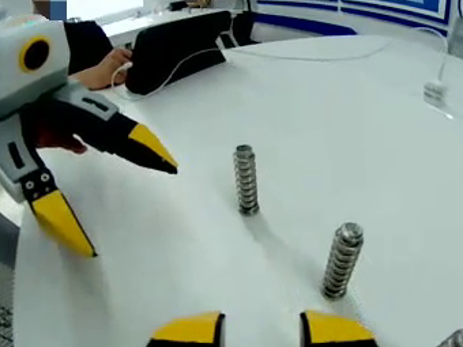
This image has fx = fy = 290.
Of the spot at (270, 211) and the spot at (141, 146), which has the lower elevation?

The spot at (270, 211).

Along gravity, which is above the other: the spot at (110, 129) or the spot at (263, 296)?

The spot at (110, 129).

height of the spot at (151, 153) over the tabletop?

52 millimetres.

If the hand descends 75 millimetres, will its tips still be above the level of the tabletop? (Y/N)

N.

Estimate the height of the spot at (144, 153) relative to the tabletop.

53 millimetres.

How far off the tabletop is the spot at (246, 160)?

51 millimetres.

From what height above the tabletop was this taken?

161 millimetres.

